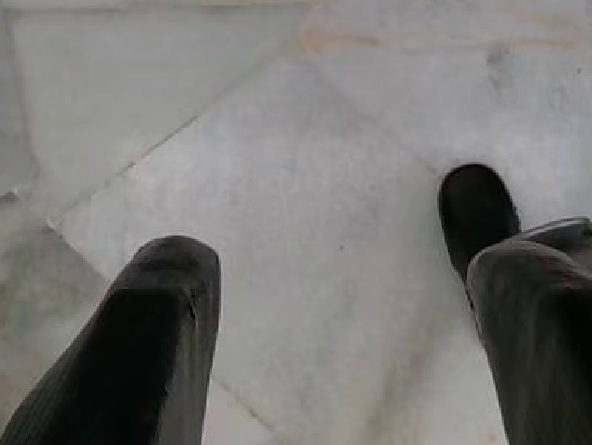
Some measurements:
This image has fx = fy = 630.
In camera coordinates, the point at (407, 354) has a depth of 653 mm.
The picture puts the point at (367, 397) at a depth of 663 mm.
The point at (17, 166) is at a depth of 719 mm.
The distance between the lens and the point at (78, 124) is 702 mm.
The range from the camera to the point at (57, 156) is 709 mm.
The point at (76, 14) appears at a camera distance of 695 mm.
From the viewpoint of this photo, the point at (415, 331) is 651 mm away.
